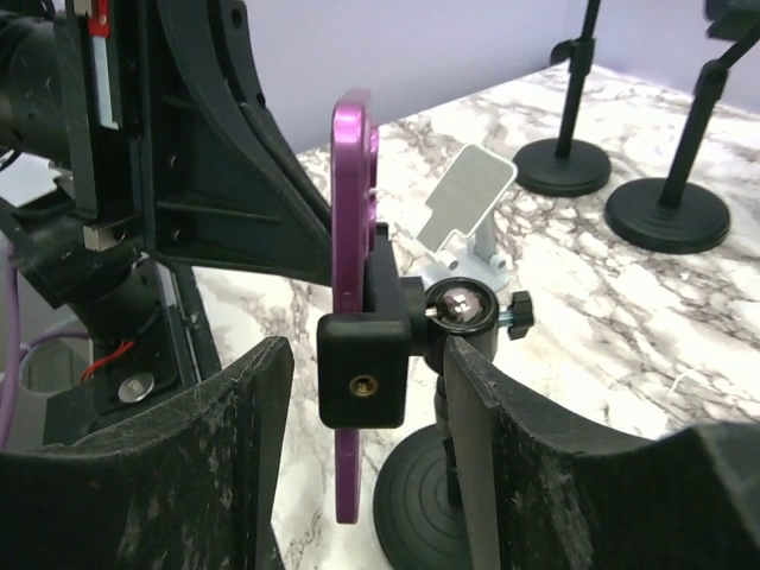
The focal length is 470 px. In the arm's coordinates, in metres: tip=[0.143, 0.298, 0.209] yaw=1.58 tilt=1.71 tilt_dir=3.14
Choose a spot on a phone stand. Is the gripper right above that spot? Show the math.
Phone stand: at (463, 202)
Where the gripper would land: (365, 349)
Offset right in the image ≈ 0.059 m
Offset up in the image ≈ 0.228 m
Image right, in the arm's axes = (cos(yaw), sin(yaw)) = (cos(1.58), sin(1.58)) = (-0.009, 1.000)
Image up, in the arm's axes = (-sin(yaw), cos(yaw)) = (-1.000, -0.009)
Move = offset right * image right + offset up * image up = 0.059 * (-0.009, 1.000) + 0.228 * (-1.000, -0.009) = (-0.229, 0.057) m
New position = tip + move = (0.143, 0.298) + (-0.229, 0.057) = (-0.086, 0.355) m
Distance to move = sqrt((-0.229)^2 + 0.057^2) = 0.236 m
Lined up (within 0.02 m)? 0.236 >= 0.02, so no
